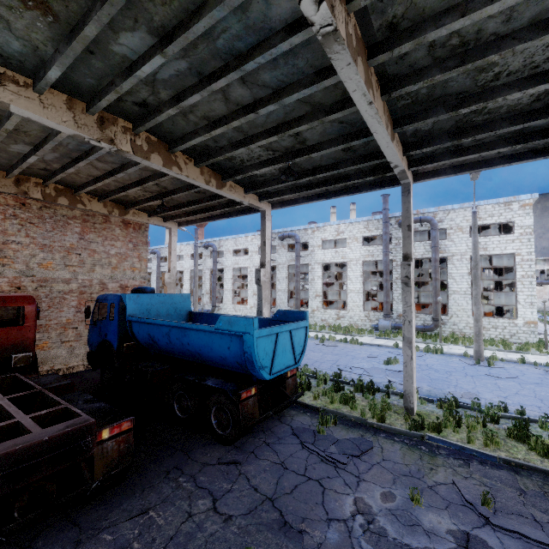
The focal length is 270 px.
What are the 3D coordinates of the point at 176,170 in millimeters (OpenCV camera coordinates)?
(-3095, -3284, 8648)

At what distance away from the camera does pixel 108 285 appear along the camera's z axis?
1421 centimetres

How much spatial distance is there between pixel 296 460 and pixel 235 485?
5.05 feet

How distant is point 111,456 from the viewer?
16.3ft

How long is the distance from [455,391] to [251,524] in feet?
31.4

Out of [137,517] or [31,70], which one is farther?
[31,70]

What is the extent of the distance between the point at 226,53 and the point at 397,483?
363 inches

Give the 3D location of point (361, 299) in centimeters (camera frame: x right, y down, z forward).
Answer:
(888, 258, 2800)

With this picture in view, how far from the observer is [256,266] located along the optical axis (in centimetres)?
3591

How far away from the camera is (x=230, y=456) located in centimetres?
643

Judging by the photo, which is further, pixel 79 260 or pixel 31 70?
pixel 79 260

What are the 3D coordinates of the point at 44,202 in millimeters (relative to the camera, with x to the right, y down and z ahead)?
(-10147, -3194, 12094)

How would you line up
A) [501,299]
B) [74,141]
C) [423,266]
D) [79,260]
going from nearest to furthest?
[74,141] < [79,260] < [501,299] < [423,266]

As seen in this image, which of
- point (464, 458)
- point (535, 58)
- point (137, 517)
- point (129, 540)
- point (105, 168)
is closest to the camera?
point (129, 540)

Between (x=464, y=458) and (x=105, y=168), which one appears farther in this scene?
(x=105, y=168)

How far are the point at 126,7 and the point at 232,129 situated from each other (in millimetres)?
3510

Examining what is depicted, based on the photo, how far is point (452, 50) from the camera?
504 centimetres

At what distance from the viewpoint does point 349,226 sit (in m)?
29.1

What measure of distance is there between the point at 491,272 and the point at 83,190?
2637 inches

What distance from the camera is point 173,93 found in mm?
6395

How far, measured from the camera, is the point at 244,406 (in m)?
6.75

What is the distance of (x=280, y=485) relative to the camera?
5543 millimetres

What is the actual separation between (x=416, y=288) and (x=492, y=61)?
69.2 m
